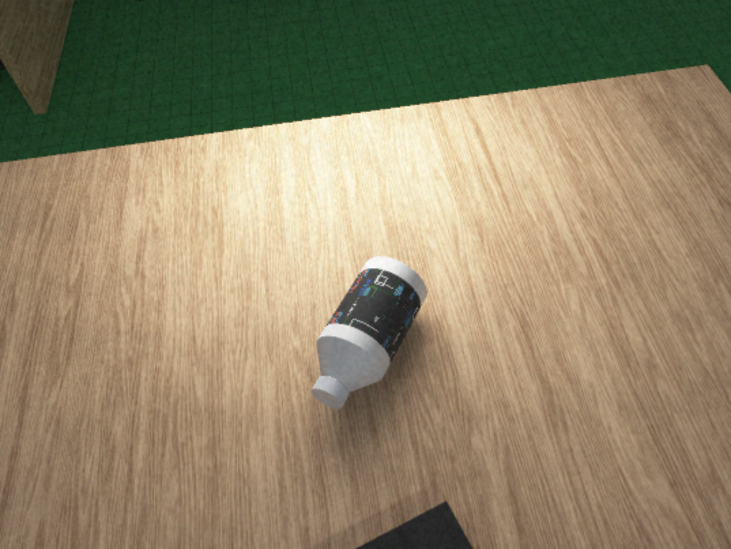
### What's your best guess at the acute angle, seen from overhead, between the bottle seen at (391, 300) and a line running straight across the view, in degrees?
63°

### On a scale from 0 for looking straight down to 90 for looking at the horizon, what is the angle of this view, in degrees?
39°

